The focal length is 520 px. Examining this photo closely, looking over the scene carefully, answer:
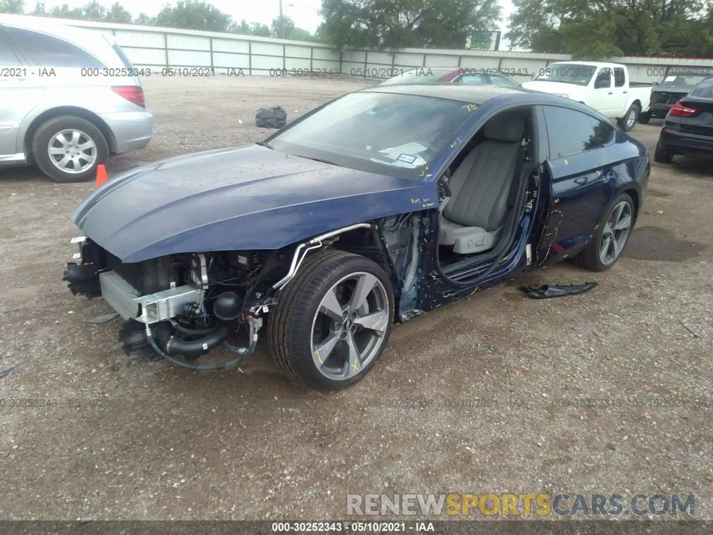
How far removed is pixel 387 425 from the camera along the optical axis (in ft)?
8.63

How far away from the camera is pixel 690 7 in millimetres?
29406

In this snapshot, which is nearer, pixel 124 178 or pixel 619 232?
pixel 124 178

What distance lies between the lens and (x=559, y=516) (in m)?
2.18

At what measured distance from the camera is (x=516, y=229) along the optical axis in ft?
12.2

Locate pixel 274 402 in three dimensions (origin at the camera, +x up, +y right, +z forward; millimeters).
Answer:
(-706, -428, 2732)

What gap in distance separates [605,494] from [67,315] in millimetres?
3255

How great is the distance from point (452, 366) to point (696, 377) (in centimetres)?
150

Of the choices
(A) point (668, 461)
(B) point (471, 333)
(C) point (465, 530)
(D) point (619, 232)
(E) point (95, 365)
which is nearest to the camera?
(C) point (465, 530)

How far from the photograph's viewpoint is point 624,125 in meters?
14.0

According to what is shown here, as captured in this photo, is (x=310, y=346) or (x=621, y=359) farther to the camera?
(x=621, y=359)

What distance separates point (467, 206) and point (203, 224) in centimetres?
227

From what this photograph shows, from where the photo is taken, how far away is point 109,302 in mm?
2750

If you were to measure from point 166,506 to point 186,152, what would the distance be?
7323mm

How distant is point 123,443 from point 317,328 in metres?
1.08

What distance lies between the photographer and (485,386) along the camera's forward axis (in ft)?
9.80

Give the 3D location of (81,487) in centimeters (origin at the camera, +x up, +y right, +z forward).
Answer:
(-91, -114, 216)

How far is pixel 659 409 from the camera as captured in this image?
2.87 metres

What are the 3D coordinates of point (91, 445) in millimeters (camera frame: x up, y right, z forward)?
(-815, -1211, 2393)

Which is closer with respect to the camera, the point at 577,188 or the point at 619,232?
the point at 577,188

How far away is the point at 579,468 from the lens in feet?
7.97

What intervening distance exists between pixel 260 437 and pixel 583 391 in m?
1.83

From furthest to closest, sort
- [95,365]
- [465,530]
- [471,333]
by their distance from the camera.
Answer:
[471,333] > [95,365] > [465,530]
